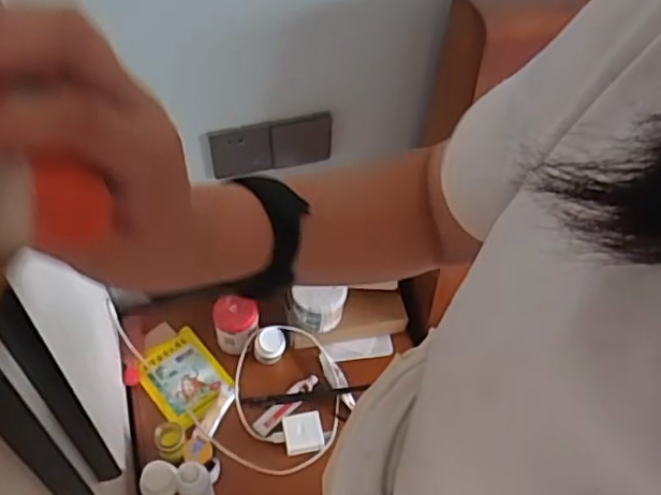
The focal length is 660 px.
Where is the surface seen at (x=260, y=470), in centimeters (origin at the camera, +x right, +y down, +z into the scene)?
(-10.1, 32.3, 95.6)

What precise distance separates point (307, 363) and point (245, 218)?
75.5 cm

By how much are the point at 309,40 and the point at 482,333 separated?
1.998ft

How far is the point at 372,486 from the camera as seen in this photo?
44.2 cm

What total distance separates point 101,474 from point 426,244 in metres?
0.47

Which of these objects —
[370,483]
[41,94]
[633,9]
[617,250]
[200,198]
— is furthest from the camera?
[370,483]

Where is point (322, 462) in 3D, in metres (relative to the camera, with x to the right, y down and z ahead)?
(-0.012, 0.316, 0.973)

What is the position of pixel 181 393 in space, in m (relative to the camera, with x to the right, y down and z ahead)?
(-0.229, 0.226, 1.022)

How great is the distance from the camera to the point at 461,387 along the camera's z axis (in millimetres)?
268

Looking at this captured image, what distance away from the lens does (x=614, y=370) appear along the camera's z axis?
21.5 centimetres

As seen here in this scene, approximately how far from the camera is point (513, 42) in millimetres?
738

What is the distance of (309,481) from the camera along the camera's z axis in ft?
3.16

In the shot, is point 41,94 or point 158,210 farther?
point 158,210

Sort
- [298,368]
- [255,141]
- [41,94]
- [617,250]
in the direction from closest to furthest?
[617,250] < [41,94] < [255,141] < [298,368]

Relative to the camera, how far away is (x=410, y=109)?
0.92 meters

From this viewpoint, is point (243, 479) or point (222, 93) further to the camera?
point (243, 479)

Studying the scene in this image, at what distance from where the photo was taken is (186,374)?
3.381 feet

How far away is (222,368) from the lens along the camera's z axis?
103.3 centimetres

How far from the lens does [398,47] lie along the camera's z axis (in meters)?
0.83

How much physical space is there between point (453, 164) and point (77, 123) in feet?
0.79

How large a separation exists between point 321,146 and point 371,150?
78 mm
